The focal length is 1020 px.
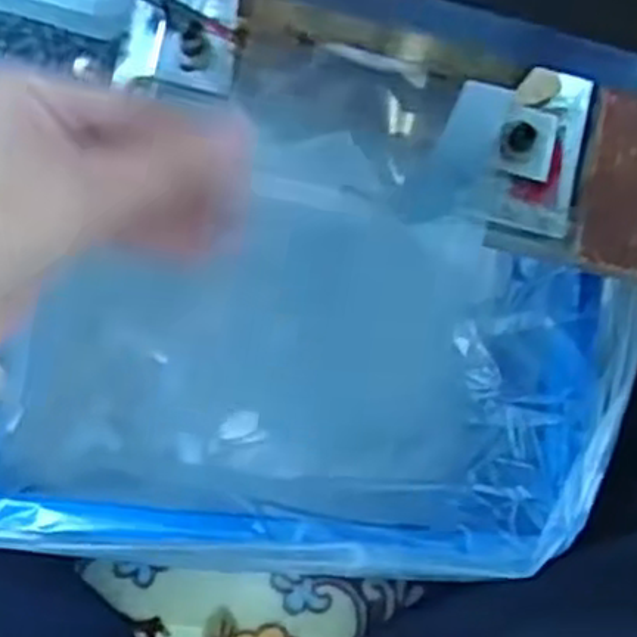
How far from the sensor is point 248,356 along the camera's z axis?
0.751m

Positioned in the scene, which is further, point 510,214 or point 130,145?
point 510,214

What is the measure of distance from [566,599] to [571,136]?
0.272 m

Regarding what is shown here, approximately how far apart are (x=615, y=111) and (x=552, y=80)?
0.117ft

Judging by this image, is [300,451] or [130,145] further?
[300,451]

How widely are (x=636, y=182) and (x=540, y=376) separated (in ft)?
0.543

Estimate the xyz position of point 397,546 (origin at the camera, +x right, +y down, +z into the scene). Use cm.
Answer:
(4.2, 12.2, 53.6)

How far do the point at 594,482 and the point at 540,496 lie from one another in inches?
1.30

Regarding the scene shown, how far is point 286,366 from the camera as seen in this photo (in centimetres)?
74.3

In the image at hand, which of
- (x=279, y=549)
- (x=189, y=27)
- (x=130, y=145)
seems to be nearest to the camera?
(x=130, y=145)

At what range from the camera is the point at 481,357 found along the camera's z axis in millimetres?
575

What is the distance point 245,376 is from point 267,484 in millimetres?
104

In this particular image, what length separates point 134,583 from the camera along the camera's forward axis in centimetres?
61.9

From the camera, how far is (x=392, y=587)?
644 mm

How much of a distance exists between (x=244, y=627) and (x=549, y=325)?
0.255 metres

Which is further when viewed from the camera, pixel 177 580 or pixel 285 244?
pixel 285 244

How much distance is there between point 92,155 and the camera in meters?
0.347

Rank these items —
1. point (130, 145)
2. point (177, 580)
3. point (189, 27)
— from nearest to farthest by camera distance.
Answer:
point (130, 145), point (189, 27), point (177, 580)

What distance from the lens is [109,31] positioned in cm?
42.4

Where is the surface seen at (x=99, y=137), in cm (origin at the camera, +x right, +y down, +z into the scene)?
(-7.3, -6.0, 34.7)

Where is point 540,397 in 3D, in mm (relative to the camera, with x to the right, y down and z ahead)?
(126, 45, 572)

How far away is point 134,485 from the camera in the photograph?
59.2cm

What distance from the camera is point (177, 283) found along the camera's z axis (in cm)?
75.8
